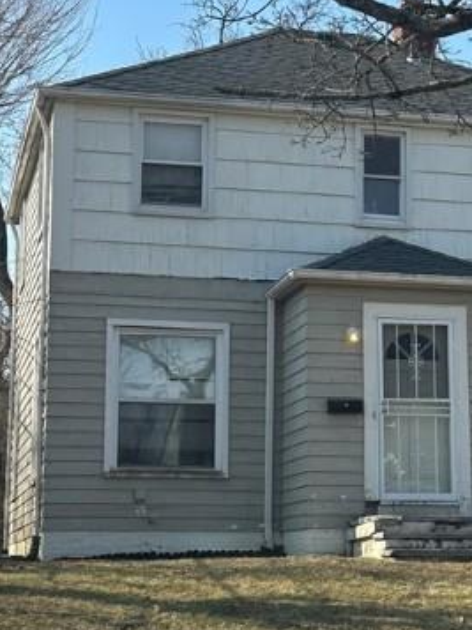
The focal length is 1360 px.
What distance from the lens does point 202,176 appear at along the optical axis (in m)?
16.9

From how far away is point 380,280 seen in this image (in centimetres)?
1559

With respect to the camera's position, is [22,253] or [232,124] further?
[22,253]

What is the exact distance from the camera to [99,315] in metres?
16.5

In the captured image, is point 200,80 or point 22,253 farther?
point 22,253

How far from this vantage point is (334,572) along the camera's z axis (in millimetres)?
12742

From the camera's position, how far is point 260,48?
18.8m

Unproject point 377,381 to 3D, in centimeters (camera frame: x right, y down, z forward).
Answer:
(163, 77, 1567)

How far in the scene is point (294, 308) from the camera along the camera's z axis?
1625 cm

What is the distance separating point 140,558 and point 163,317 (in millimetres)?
2853

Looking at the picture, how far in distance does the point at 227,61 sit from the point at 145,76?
1.36 metres

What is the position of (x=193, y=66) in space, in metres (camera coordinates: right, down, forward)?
(-0.55, -3.24, 17.74)

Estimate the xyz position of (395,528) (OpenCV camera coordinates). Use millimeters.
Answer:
(1682, 2250, 14367)

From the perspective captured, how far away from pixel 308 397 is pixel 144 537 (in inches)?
102

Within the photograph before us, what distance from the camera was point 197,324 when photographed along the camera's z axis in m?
16.6

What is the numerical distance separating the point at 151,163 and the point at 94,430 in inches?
132

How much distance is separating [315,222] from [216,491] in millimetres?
3556

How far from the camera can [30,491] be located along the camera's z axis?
17.4 meters

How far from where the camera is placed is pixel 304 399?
15.6 metres

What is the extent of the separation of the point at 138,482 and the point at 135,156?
13.0 feet
